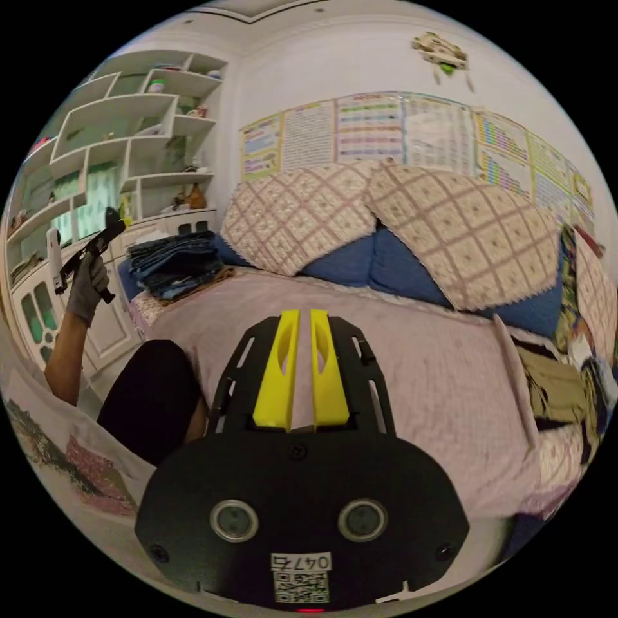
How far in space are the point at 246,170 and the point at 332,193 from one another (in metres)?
1.502

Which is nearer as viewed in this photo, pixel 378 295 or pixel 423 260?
pixel 423 260

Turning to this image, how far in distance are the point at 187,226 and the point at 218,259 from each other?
1071 mm

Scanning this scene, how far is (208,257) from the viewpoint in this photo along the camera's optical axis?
1020 mm

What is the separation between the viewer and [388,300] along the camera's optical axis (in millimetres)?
895

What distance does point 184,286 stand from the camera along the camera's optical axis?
0.933m

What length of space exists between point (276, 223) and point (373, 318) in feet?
2.932

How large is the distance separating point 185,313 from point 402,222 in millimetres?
1202

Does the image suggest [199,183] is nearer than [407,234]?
No

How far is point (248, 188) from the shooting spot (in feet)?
4.201

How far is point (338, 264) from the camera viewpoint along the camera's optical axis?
100.9cm

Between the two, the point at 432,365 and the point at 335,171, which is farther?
the point at 335,171

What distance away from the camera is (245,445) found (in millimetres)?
46

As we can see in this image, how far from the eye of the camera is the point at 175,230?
150.4cm

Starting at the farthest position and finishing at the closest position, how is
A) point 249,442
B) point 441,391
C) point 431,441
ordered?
point 441,391
point 431,441
point 249,442

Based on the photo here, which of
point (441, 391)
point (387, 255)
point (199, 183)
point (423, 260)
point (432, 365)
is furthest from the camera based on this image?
point (199, 183)

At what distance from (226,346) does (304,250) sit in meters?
0.744

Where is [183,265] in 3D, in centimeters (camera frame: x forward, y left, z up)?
(90.0, 75.1, 28.0)

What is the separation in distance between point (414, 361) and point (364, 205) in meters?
0.887

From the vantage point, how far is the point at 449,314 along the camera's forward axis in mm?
762

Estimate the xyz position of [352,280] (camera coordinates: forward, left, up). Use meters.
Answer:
(1.031, -0.247, 0.186)

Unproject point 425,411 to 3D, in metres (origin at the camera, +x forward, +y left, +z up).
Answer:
(0.364, -0.294, -0.249)

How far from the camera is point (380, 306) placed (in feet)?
2.724
